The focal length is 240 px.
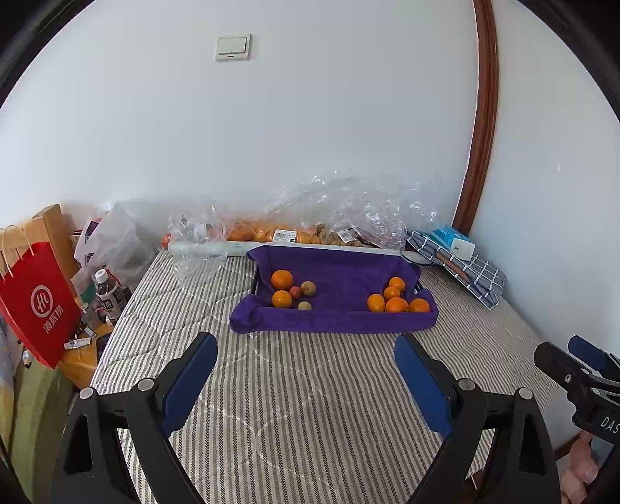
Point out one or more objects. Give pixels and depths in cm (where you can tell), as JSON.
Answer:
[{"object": "red paper bag", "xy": [35, 306]}, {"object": "small red fruit", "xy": [295, 292], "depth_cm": 41.5}, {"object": "purple towel", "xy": [341, 279], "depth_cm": 48.8}, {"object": "folded checked cloth", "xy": [465, 268], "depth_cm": 48.9}]

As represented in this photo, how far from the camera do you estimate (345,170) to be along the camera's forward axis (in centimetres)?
61.8

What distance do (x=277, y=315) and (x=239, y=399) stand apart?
0.457ft

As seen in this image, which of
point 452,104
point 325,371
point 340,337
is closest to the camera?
point 325,371

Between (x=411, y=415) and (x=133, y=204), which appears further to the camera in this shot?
(x=133, y=204)

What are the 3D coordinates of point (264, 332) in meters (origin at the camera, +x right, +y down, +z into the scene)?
(-0.066, 0.098, 0.356)

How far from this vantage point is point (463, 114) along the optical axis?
0.54 m

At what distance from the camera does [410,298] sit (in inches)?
17.61

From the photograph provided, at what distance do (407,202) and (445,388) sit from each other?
0.55 m

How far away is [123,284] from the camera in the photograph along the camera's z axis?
502 millimetres

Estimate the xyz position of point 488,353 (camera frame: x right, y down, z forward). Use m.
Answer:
(0.340, 0.160, 0.330)

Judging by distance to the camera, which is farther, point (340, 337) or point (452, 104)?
point (452, 104)

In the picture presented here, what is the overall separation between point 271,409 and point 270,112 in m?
0.62

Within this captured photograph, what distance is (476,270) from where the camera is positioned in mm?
561

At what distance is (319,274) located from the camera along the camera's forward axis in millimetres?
497

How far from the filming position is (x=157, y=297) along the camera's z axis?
1.266ft

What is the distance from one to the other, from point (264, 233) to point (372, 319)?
0.36 m

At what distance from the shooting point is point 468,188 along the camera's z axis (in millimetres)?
668
